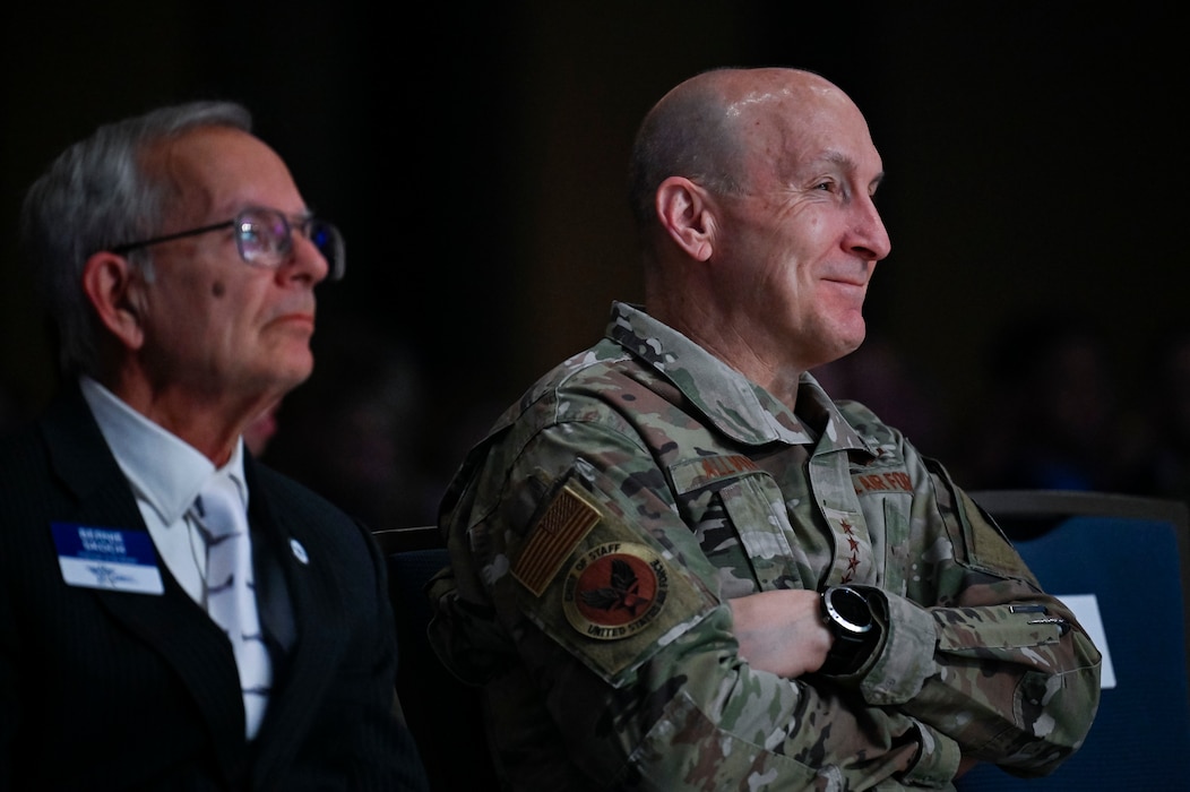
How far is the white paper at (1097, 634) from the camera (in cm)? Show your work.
Opposite edges: (1068, 594), (1114, 688)
Real size ≈ 9.3 cm
Size in pixels = √((1114 - 1068)² + (688 - 594)²) = 105 px
Focal length ≈ 6980 px
Distance = focal length · real size / size in pixels = 6980 · 9.3 / 105 = 618.2 cm
